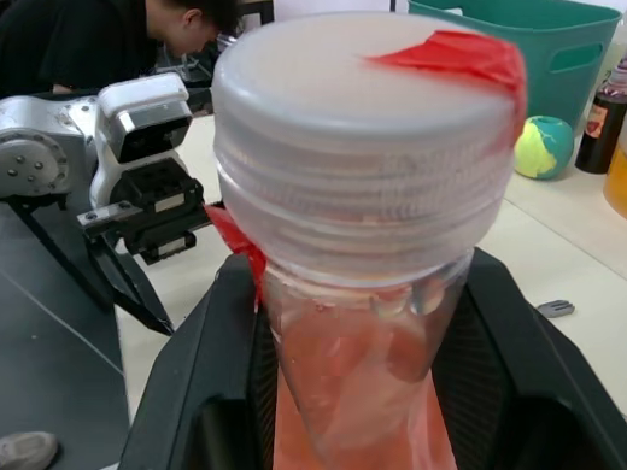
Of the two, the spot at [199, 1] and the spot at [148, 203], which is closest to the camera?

The spot at [148, 203], it seems.

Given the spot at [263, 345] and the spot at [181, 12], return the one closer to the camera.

Closer: the spot at [263, 345]

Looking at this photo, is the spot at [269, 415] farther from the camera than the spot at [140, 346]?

No

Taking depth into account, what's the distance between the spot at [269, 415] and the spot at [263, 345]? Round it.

I'd say 1 cm.

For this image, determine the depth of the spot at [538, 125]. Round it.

About 51 cm.

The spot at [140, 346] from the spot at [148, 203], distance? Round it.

It's about 12 cm.

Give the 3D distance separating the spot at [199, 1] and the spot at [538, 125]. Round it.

Around 81 cm.

